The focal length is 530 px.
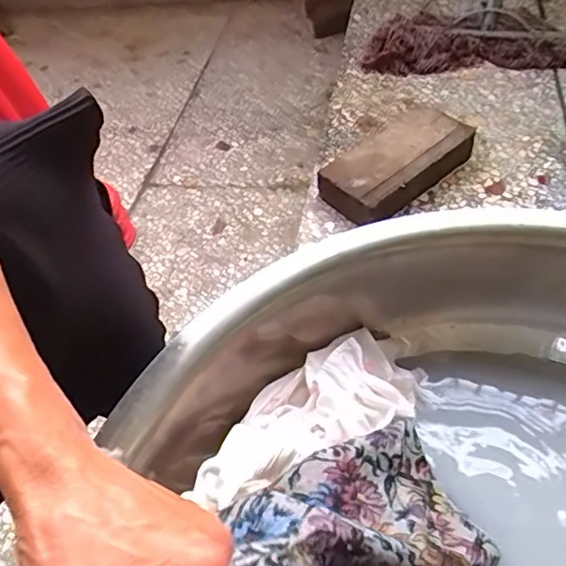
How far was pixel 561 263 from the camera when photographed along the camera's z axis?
19.11 inches

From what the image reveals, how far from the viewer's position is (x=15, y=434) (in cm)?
22.6

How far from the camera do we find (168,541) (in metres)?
0.219

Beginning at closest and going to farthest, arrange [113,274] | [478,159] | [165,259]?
[113,274], [478,159], [165,259]

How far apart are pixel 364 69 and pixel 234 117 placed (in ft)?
0.946

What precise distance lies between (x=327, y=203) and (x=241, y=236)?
0.189 meters

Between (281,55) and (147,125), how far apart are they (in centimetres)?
35.8

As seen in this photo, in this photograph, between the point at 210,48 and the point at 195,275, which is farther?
the point at 210,48

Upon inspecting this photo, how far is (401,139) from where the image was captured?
2.491 ft

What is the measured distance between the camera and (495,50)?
0.931 meters

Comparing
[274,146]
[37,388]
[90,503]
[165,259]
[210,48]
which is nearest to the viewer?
[90,503]

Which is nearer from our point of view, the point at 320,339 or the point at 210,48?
the point at 320,339

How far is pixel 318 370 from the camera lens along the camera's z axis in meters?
0.499

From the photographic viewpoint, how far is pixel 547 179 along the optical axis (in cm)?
75.1

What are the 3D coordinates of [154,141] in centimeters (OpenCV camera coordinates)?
(-25.9, -28.6, 106.9)

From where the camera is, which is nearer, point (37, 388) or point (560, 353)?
point (37, 388)

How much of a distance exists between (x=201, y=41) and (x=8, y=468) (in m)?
1.199

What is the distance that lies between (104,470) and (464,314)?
38.2 cm

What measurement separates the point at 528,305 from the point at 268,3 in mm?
1115

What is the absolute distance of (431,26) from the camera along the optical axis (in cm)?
95.9

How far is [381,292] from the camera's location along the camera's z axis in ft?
1.722

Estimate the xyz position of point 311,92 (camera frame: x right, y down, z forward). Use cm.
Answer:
(5.9, -39.5, 109.1)

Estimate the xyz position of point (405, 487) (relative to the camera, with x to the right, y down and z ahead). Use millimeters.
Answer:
(105, 175, 458)
